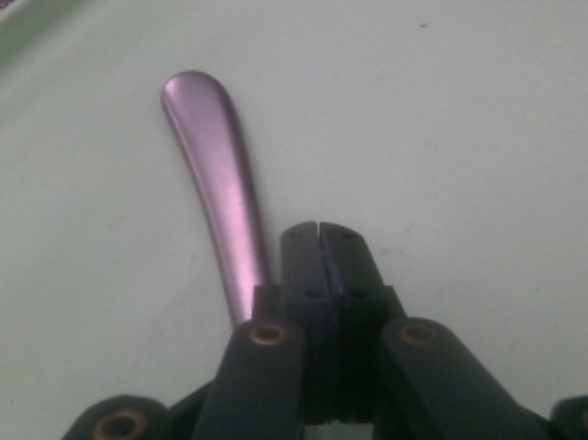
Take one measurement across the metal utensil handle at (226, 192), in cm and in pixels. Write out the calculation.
Actual size ≈ 1.4 cm
Edge pixels: (202, 200), (253, 185)
Size in the image = √((253 − 202)² + (200 − 185)²) = 53 px
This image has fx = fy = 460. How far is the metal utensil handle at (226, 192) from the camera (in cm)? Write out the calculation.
Distance from the camera = focal length × actual size / size in the image = 460 × 1.4 / 53 = 12.2 cm
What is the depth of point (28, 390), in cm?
10.7
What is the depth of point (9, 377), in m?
0.108
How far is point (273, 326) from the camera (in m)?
0.071
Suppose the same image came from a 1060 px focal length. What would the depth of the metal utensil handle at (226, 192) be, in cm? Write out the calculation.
Distance from the camera = focal length × actual size / size in the image = 1060 × 1.4 / 53 = 28.0 cm
